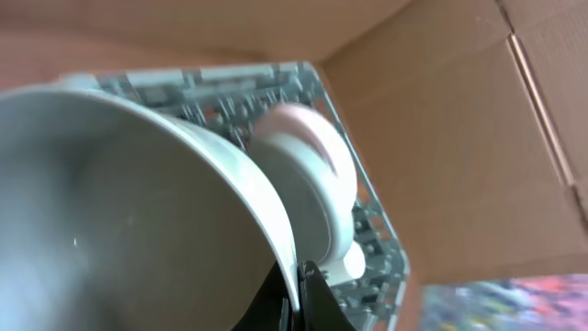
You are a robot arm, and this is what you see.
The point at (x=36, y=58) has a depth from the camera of 0.325 metres.
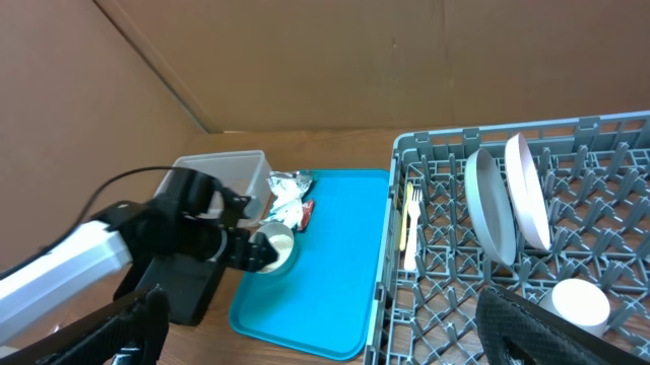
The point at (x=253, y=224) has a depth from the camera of 0.833 metres.
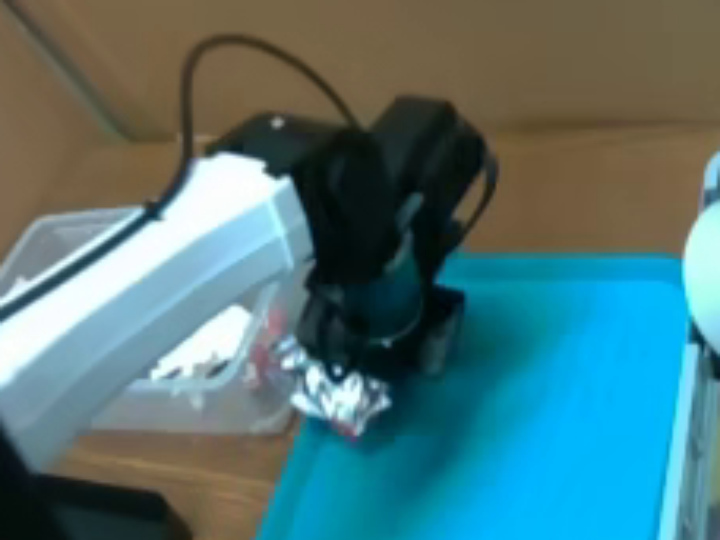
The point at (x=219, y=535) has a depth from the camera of 0.805 metres.
